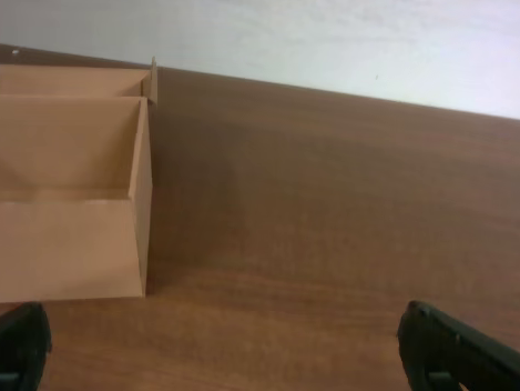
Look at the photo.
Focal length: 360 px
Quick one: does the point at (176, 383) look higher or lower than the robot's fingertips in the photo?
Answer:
lower
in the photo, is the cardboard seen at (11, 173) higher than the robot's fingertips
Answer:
yes
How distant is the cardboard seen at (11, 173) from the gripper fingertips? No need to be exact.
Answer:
about 13 in
